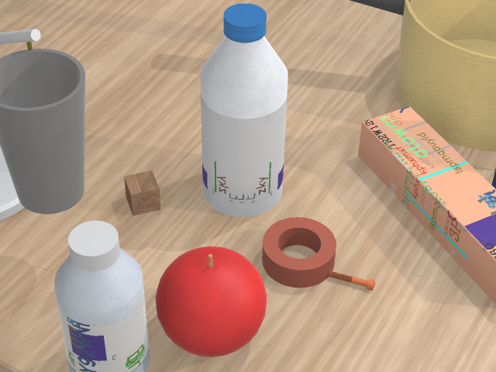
Question: Estimate the distance from the camera to the bottle at pixel (243,117). I need it in inches.
Answer: 28.4

Question: Distance of the bolt at pixel (353,280) from the lens (inches)?
Answer: 28.9

Question: Please determine how far apart the cube at pixel (142,192) and the bottle at pixel (243,117) are. I need it in inches.
Answer: 4.3

